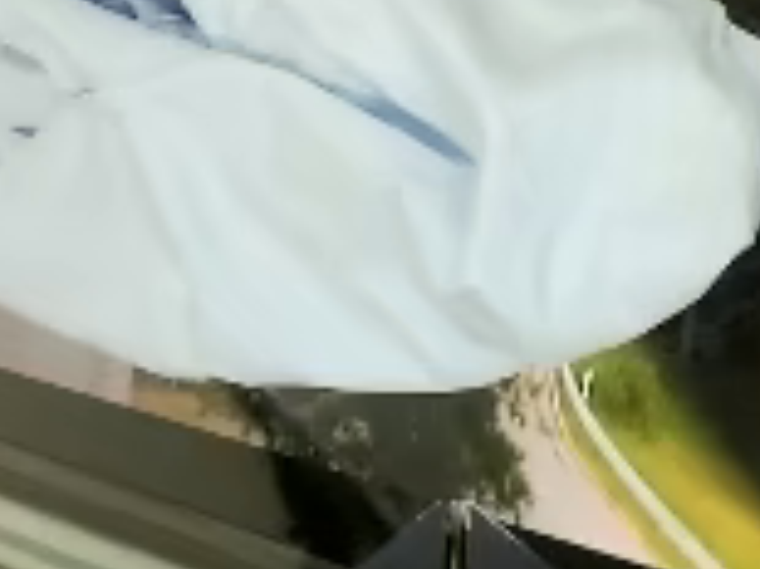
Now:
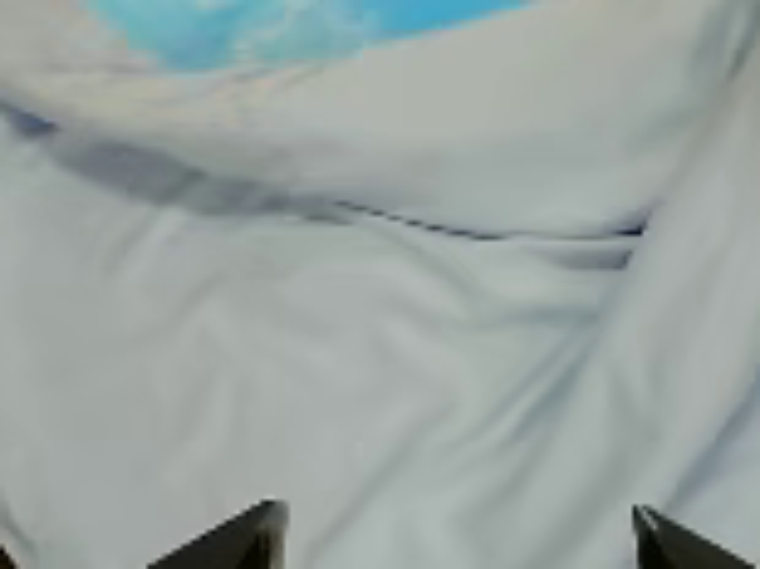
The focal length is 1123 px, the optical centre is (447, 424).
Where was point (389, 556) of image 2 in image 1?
[487, 141]
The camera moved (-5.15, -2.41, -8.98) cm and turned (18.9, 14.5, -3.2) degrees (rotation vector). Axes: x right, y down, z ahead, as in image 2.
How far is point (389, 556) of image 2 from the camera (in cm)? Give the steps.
Same point in image 1: (487, 141)
Lens distortion: small
Without the rotation = (487, 141) rotated by (-18.9, -14.5, 3.2) degrees = (205, 512)
Parallax in x = 205 - 389 = -184 px
Pixels from centre = 205 - 447 = -242 px
Depth = (focal length × move right - pixels from centre × move ahead) / parallax = (1123 × (-5.15) - (-242) × (-8.98)) / (-184) = (-5783.45 - 2173.16) / (-184) = -7956.61 / (-184) = 43.2 cm
